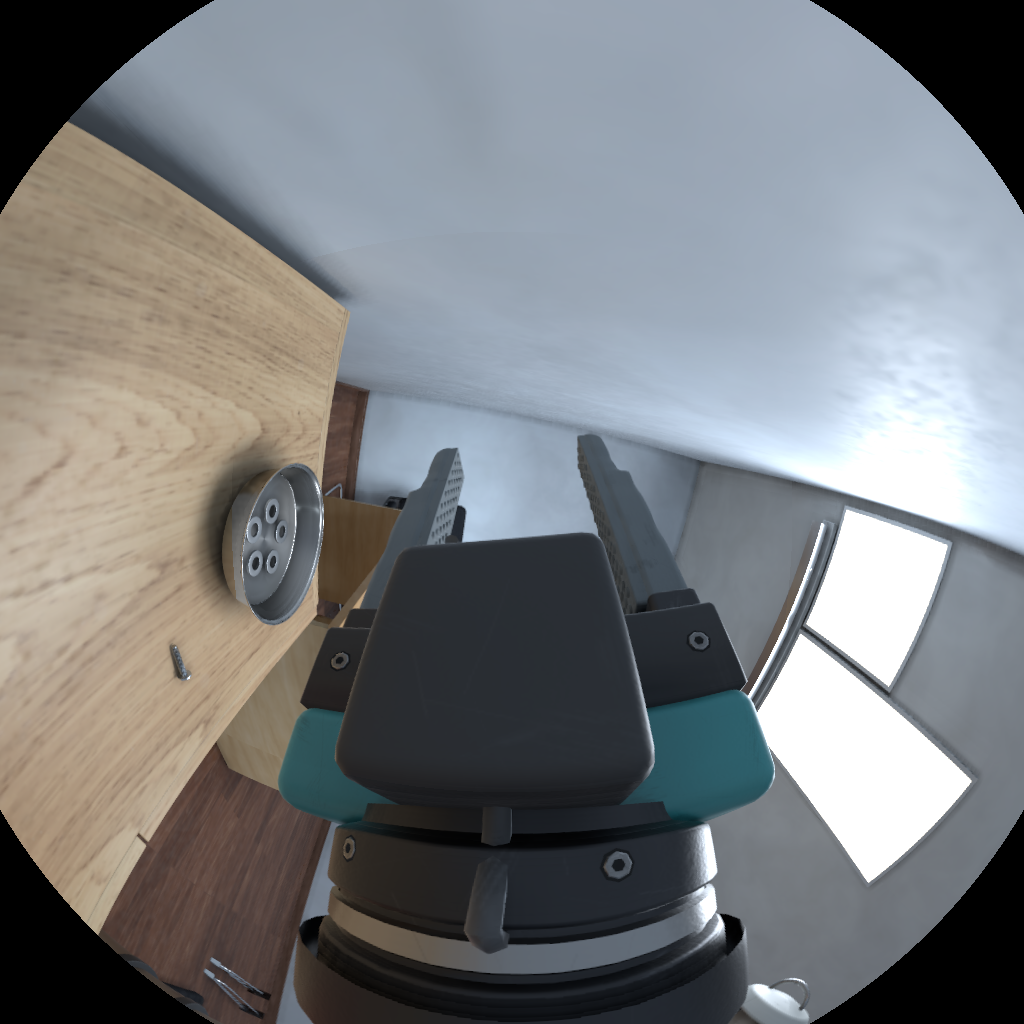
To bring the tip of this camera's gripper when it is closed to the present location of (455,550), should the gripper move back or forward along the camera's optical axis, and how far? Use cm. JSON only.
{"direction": "back", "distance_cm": 11.6}

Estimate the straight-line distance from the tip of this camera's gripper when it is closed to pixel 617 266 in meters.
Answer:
0.172

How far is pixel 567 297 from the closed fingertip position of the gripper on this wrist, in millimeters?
218

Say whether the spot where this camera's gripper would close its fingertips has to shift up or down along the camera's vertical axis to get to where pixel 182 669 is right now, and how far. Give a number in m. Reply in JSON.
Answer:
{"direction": "down", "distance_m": 0.141}

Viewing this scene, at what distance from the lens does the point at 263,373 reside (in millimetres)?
239

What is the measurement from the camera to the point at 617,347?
16.08 inches

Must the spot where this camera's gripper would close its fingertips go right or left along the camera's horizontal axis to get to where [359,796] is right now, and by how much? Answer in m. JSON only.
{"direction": "left", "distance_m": 0.026}

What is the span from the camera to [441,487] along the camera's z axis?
5.25 inches

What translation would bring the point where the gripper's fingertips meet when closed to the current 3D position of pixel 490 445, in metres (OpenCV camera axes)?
(-0.153, -0.436, 2.282)

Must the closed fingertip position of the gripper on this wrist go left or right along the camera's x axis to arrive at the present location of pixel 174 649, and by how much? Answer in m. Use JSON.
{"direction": "left", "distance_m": 0.244}

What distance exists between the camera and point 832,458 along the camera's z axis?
0.588 metres

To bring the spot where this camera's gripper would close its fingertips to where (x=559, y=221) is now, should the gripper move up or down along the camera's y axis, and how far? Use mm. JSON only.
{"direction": "up", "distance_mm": 151}

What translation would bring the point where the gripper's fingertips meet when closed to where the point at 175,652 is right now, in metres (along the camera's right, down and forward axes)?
(-0.244, 0.126, -0.007)

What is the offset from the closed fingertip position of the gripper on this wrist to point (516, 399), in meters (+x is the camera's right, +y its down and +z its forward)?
(0.015, -0.426, 1.219)

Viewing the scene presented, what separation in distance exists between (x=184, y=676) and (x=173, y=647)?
25mm

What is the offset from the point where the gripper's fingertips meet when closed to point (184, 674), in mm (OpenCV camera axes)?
(-245, 146, -3)

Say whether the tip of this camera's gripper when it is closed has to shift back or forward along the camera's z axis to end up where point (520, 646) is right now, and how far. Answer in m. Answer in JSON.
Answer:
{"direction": "back", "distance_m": 0.131}

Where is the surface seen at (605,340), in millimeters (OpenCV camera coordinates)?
(115, -210, 393)
